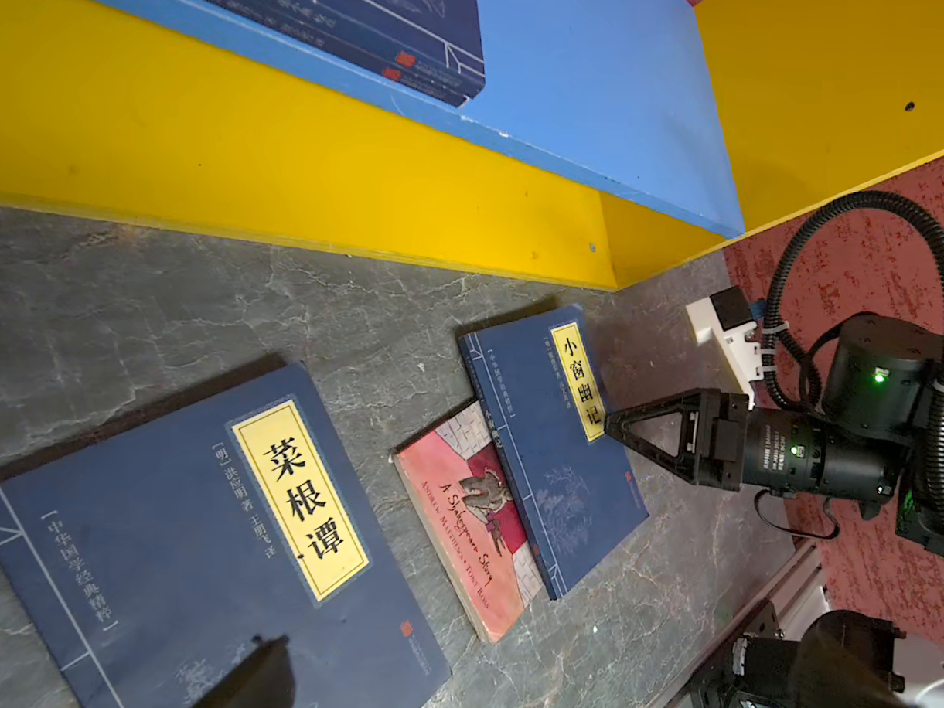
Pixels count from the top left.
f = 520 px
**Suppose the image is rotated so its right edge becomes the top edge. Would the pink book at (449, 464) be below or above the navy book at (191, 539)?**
Above

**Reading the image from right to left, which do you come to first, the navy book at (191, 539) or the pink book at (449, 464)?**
The pink book

